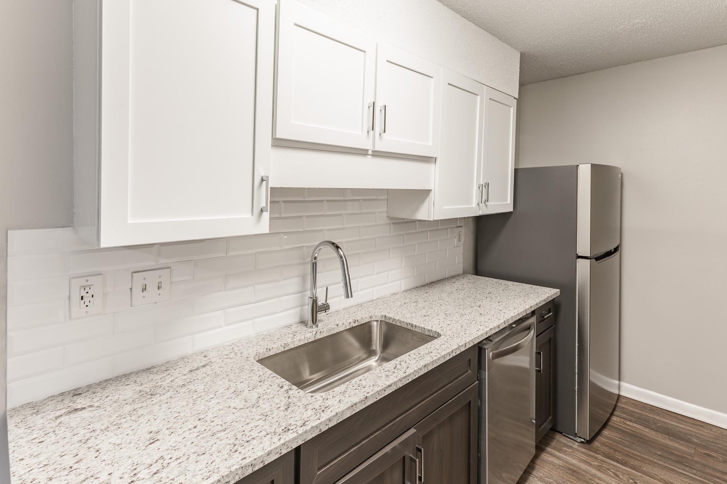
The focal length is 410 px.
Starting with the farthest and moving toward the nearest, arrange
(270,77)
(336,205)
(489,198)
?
(489,198), (336,205), (270,77)

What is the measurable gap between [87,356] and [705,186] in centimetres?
336

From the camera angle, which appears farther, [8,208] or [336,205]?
[336,205]

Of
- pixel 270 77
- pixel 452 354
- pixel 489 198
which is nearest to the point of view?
pixel 270 77

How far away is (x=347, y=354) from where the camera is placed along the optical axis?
180cm

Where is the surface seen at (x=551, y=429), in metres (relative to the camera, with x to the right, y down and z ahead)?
(1.17, 1.17, 2.60)

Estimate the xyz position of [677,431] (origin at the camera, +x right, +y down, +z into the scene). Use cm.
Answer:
(195, 117, 259)

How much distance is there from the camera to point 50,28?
3.62ft

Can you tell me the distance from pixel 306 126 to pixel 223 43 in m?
0.34

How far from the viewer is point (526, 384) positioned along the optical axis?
2.05 meters

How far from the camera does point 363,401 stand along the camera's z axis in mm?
1165

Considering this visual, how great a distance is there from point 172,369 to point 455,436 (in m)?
1.06

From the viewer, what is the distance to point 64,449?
3.02 ft

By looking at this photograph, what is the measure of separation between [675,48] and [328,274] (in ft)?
8.56

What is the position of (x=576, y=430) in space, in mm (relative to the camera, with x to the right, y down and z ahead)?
(1254, 1112, 2459)

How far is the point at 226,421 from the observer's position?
3.40ft

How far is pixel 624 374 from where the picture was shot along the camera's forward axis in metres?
3.02

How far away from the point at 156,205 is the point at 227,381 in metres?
0.57

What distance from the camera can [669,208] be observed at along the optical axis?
2.76m

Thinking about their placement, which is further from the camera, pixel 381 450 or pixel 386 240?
pixel 386 240

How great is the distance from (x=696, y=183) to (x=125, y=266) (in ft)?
10.5

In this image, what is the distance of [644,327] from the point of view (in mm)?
2910

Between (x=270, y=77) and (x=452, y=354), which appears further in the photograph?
(x=452, y=354)
